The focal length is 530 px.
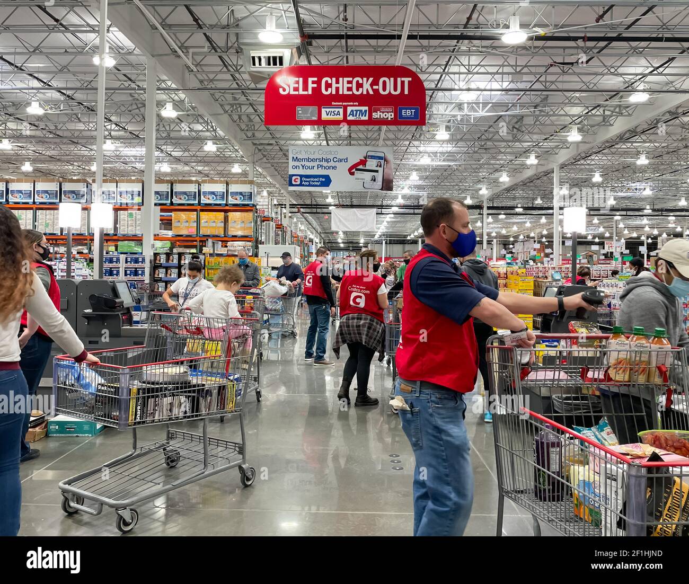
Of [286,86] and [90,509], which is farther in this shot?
[286,86]

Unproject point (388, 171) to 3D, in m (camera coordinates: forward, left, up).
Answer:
(9.85, -0.82, 2.24)

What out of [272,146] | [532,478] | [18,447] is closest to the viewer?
[18,447]

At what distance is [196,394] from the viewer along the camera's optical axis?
352cm

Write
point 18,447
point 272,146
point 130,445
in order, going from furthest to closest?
point 272,146 → point 130,445 → point 18,447

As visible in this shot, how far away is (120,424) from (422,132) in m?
18.5

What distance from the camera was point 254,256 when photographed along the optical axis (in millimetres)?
13766

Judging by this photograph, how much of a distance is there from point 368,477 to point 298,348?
665cm

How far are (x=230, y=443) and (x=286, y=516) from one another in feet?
3.25

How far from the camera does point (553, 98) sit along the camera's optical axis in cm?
1677

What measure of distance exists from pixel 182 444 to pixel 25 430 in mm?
1167

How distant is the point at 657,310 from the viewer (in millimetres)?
2875

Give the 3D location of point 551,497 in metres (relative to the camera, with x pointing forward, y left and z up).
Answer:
(2.30, -0.90, -0.90)

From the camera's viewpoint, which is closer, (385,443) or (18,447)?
(18,447)

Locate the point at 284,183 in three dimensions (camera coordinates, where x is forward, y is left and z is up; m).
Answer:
(29.77, 3.39, 6.15)

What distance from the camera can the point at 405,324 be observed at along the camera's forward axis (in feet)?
7.78

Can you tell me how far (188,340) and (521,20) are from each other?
36.8ft

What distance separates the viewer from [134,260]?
12.5m

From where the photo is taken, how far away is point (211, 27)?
11633mm

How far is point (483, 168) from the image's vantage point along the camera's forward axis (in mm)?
26922

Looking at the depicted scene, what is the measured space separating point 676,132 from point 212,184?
17514 millimetres

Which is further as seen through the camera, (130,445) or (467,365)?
(130,445)

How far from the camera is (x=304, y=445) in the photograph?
15.3 feet
